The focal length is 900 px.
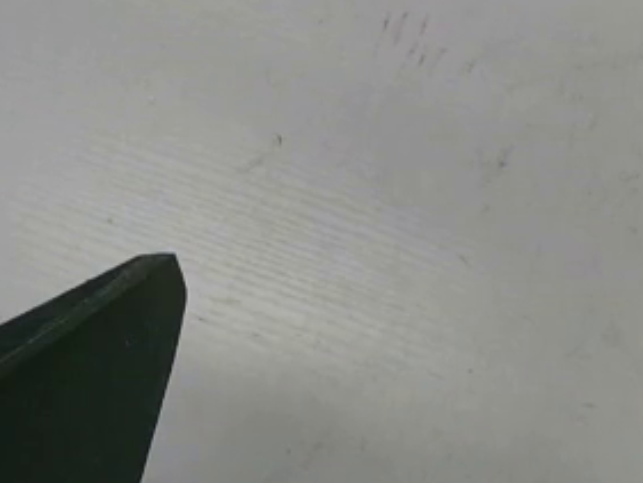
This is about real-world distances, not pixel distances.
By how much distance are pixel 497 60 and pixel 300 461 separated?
0.189 meters

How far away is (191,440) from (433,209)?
0.438 feet

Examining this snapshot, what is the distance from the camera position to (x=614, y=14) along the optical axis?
1.307ft

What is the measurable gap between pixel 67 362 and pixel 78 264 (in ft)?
0.853

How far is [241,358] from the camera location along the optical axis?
368mm

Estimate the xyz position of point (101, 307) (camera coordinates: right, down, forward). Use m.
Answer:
(-0.029, 0.009, 0.125)

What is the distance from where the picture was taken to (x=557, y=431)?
1.234 feet

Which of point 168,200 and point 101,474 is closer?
point 101,474

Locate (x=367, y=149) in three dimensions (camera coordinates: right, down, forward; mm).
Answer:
(20, -39, 382)

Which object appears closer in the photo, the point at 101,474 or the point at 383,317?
the point at 101,474

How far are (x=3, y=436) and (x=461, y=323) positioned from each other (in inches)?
11.49

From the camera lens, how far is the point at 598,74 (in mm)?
395

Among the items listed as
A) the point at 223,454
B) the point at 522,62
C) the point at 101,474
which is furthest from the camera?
the point at 522,62

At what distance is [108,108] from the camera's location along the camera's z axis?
37.4cm

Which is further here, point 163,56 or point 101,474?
point 163,56

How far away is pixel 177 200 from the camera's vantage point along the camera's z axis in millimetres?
373

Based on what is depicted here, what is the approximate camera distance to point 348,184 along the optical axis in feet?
1.245

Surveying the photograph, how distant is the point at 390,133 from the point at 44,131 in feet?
0.454

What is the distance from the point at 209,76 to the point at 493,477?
0.203 m

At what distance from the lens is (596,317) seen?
1.255ft

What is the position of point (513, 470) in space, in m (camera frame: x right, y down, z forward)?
(0.080, 0.095, 0.373)

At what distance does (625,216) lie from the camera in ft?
1.275

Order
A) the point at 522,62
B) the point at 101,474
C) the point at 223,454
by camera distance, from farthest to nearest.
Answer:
the point at 522,62 > the point at 223,454 > the point at 101,474
